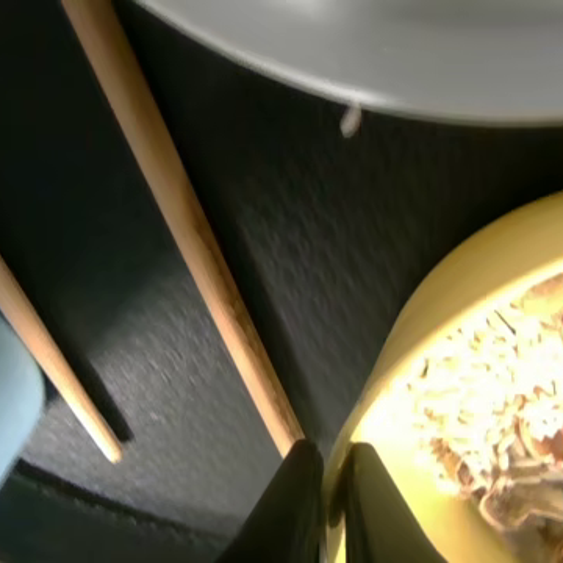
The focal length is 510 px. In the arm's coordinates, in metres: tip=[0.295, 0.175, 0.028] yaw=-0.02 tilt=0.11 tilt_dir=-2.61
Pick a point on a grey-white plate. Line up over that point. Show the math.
Grey-white plate: at (484, 61)
Going straight down, the gripper lands at: (345, 355)
Offset right in the image ≈ 0.022 m
Offset up in the image ≈ 0.068 m
Image right, in the arm's axes = (cos(yaw), sin(yaw)) = (cos(-0.02), sin(-0.02)) = (1.000, -0.020)
Image up, in the arm's axes = (-sin(yaw), cos(yaw)) = (0.020, 1.000)
Move = offset right × image right + offset up × image up = 0.022 × (1.000, -0.020) + 0.068 × (0.020, 1.000) = (0.023, 0.068) m
New position = tip + move = (0.295, 0.175) + (0.023, 0.068) = (0.318, 0.243) m
Distance to move = √(0.023² + 0.068²) = 0.072 m
Already lined up (within 0.02 m)? 0.072 ≥ 0.02, so no
